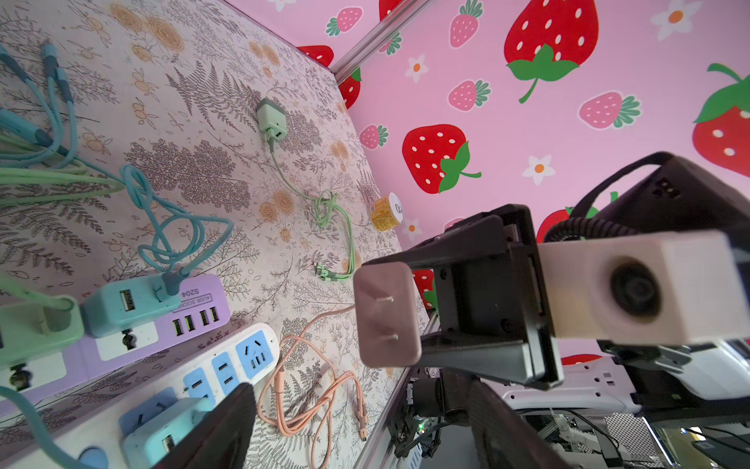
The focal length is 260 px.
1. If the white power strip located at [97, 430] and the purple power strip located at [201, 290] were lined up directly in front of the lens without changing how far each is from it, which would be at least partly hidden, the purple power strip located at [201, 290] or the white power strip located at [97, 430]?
The purple power strip
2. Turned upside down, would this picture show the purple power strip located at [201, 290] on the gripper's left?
No
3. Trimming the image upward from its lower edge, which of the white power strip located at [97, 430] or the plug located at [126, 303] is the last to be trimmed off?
The plug
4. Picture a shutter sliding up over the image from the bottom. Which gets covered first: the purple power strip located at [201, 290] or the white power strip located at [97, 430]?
The white power strip
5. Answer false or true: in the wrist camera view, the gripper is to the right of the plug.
True
